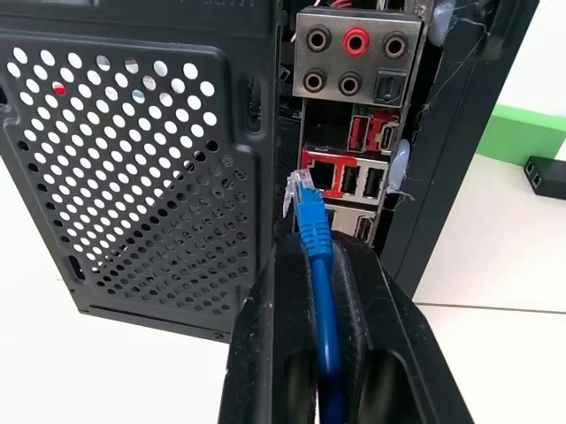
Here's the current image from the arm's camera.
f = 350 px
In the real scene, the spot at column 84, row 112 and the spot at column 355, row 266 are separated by 120 mm, point to point.
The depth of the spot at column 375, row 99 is 113 mm.
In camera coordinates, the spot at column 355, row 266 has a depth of 71 mm.
